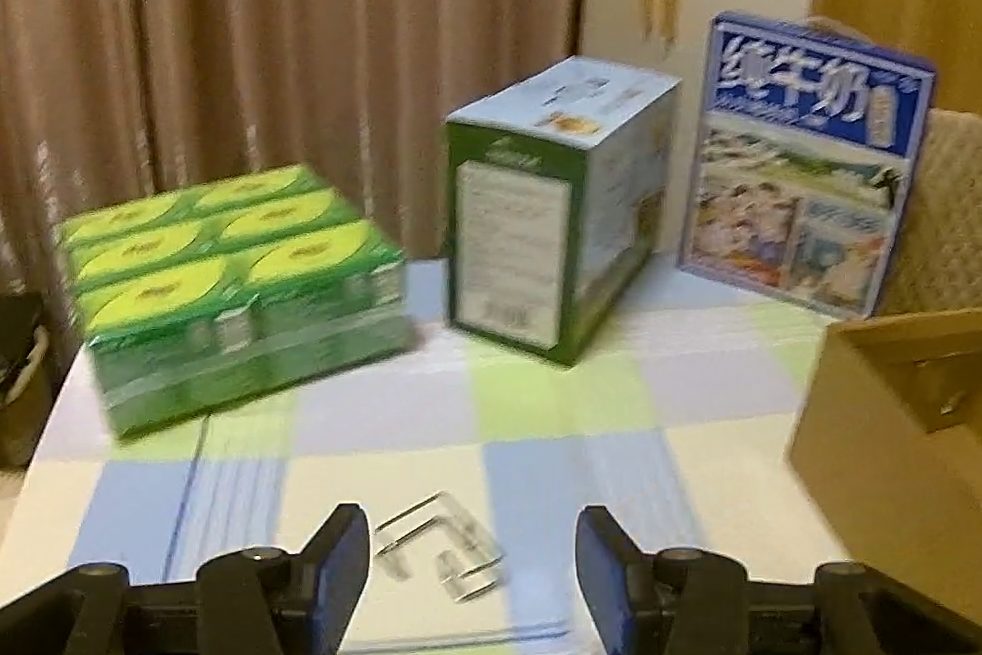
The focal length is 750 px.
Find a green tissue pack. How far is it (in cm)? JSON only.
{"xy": [208, 332], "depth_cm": 53.7}
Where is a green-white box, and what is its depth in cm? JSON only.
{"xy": [558, 161], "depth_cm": 55.3}
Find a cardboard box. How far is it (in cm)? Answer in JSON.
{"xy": [953, 400], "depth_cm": 55.5}
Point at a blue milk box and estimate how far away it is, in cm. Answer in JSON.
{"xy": [808, 138], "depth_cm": 66.1}
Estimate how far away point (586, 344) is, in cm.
67.9
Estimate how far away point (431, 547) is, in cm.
48.0
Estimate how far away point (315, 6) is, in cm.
136.6
